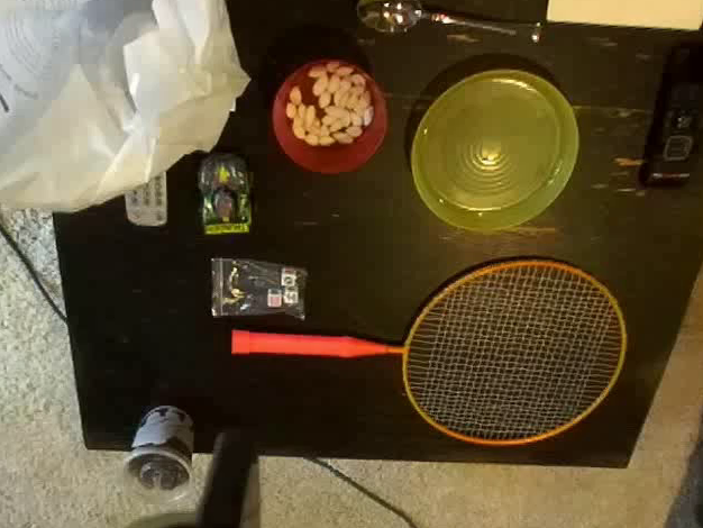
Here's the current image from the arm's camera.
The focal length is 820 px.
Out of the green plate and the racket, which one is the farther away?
the racket
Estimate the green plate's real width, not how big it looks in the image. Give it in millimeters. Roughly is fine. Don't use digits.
one hundred eighty-nine millimetres
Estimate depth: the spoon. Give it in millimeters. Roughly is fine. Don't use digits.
eight hundred forty millimetres
